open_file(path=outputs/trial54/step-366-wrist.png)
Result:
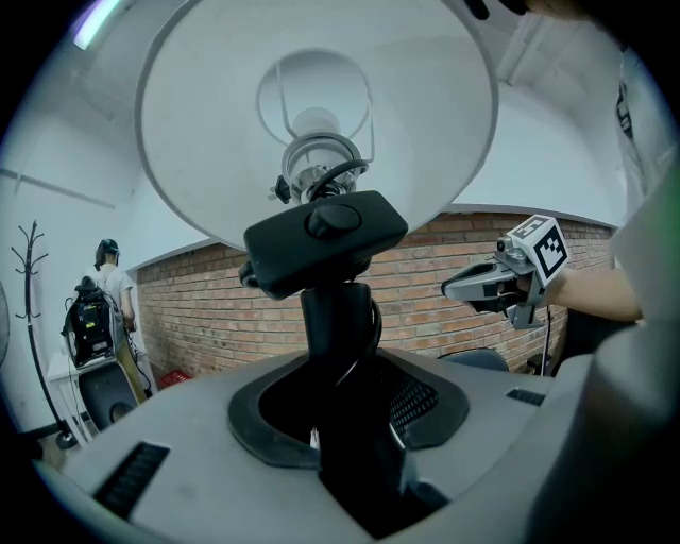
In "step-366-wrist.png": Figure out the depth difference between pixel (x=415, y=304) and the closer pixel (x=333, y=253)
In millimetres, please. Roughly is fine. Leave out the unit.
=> 586
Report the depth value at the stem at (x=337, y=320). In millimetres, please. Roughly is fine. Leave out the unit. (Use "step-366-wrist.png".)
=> 88
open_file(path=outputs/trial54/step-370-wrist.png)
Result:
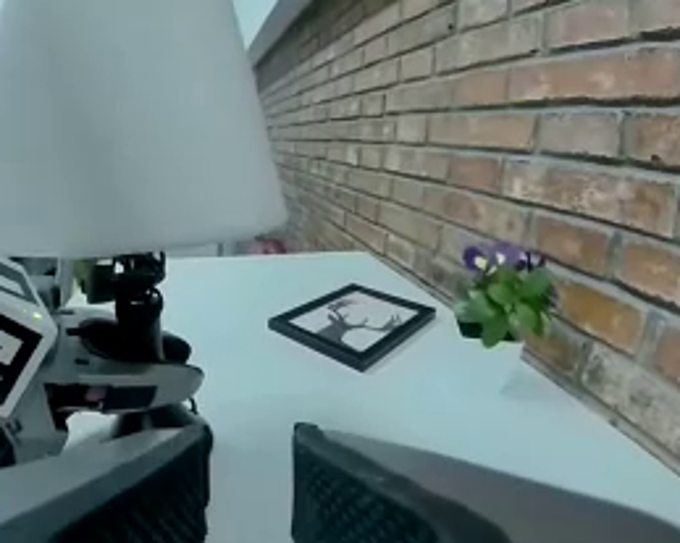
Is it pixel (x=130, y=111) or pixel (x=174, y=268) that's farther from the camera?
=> pixel (x=174, y=268)
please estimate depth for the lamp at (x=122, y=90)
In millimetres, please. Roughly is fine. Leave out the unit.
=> 139
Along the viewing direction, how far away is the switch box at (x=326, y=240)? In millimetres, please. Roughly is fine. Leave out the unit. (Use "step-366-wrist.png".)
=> 78
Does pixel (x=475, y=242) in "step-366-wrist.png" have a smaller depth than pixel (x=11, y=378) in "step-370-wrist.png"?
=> no
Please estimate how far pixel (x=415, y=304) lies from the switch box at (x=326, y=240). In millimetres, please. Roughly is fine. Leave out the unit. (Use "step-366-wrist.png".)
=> 693
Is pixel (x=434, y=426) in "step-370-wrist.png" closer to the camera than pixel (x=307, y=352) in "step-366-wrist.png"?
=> no
